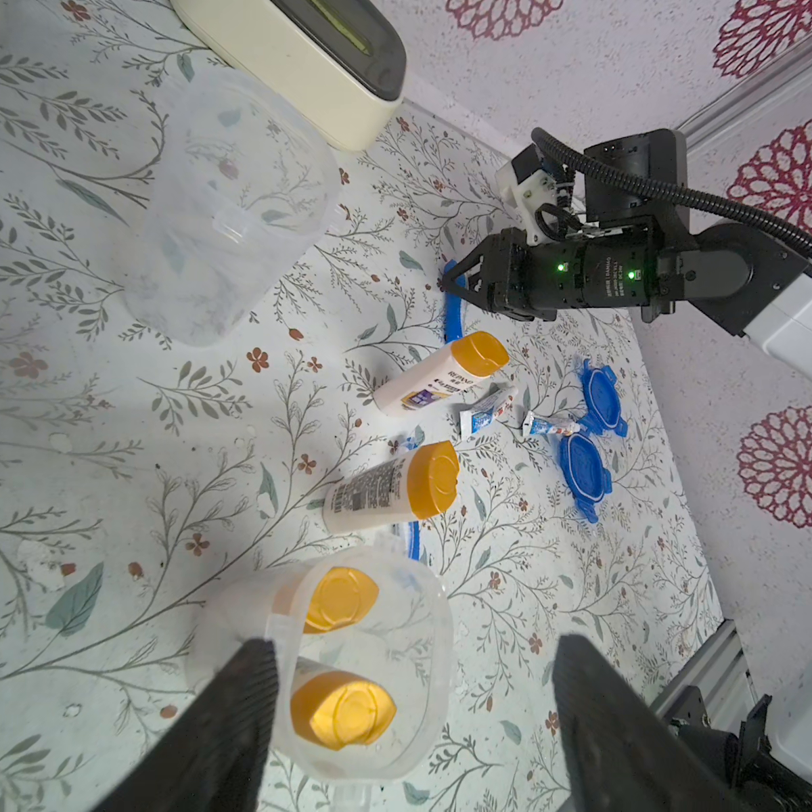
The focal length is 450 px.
Comparing the white bottle at x=470, y=359 with the toothpaste tube at x=492, y=407, the fingertips are nearer to the white bottle.
The remaining forward travel before the fingers are even with the yellow-orange cap at x=434, y=466 is 148 mm.
The left/right displacement of the yellow-orange cap at x=434, y=466 relative to the tool tip is 3 mm right.
